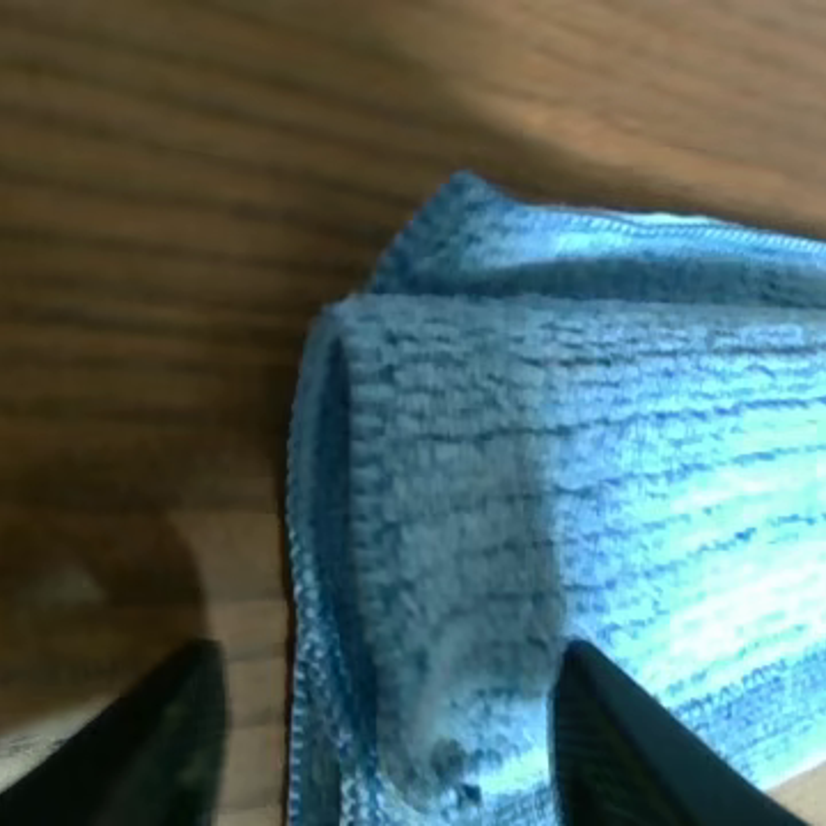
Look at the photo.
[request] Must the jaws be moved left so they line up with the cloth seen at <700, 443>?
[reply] No.
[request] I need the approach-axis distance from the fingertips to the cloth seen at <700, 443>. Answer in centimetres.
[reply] 3.0 centimetres.
